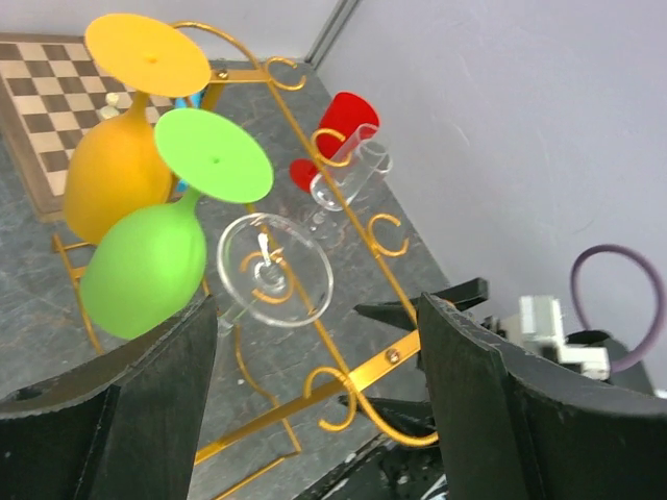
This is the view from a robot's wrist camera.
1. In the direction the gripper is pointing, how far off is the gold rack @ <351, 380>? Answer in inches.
0.9 in
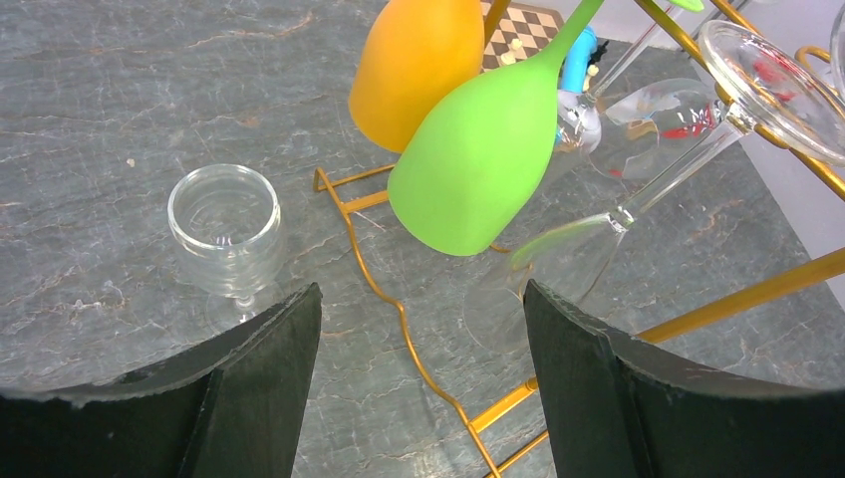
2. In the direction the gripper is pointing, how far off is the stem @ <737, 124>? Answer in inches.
2.0 in
